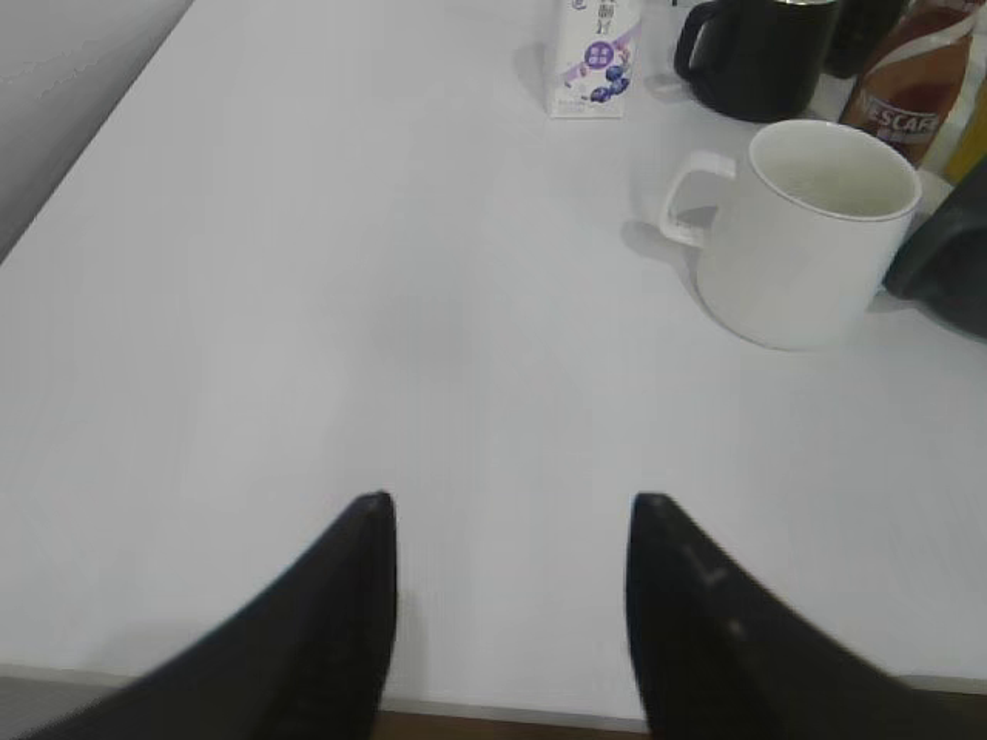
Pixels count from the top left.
In the pointing direction, the distance still to close between the jaws and the large white cup is 24.7 centimeters.
Compared with the jaws, the large white cup is off to the right.
